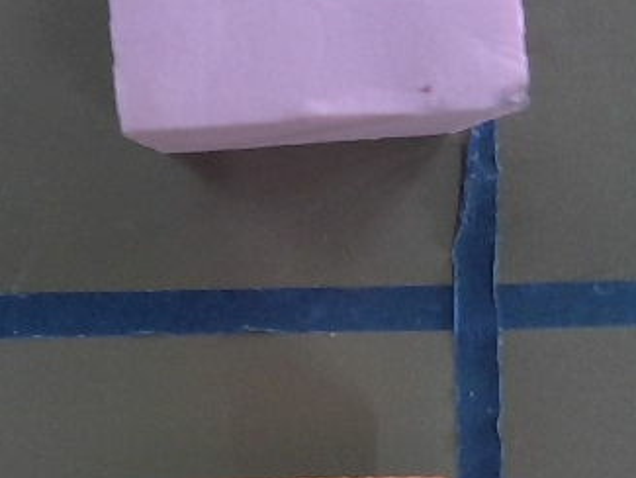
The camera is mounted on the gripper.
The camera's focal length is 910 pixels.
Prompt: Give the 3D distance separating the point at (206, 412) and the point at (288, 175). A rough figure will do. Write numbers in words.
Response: two inches

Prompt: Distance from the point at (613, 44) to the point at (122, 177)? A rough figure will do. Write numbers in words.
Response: four inches

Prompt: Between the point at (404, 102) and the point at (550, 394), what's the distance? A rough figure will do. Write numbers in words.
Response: four inches

